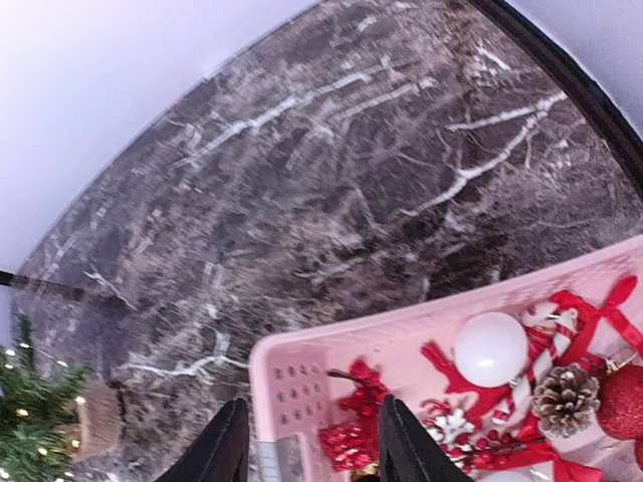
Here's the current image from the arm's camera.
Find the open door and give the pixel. not in view
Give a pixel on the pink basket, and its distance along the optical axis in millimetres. <402, 319>, 170mm
